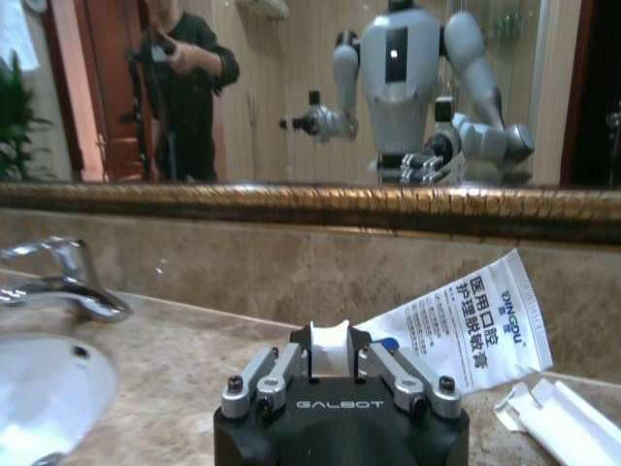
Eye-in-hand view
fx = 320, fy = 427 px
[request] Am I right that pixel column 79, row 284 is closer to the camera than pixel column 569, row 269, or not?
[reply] No
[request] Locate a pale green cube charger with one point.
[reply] The camera can't see the pale green cube charger from here.
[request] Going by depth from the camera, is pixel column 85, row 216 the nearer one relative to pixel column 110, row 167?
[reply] Yes
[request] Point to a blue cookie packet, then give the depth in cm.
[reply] The camera can't see the blue cookie packet from here.
